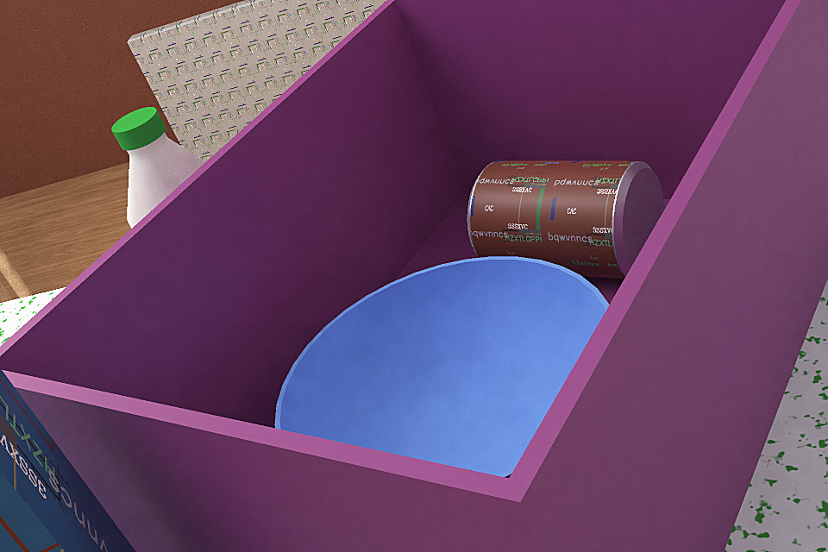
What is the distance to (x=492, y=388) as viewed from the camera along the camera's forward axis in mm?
596

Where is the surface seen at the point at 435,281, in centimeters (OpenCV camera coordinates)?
(1.4, 0.3, 61.6)

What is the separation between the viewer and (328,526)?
379 millimetres

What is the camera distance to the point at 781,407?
0.522 meters

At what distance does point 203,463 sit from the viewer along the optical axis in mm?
401

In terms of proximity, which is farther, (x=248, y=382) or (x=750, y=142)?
(x=248, y=382)

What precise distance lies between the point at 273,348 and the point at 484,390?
0.450 feet

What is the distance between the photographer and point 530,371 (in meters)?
0.590

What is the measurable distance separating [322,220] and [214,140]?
216.7cm

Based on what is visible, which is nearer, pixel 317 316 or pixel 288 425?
pixel 288 425

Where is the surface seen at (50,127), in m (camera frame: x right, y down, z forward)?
(-1.243, -0.509, 3.428)

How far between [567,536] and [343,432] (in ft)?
0.882

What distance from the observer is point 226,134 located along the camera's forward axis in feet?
8.973

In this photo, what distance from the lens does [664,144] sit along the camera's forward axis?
67.4 centimetres

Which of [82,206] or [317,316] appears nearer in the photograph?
[317,316]

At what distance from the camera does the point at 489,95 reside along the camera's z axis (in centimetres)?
72.2

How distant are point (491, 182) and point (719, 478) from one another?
26.7 cm

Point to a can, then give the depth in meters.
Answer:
(566, 213), 0.615 meters
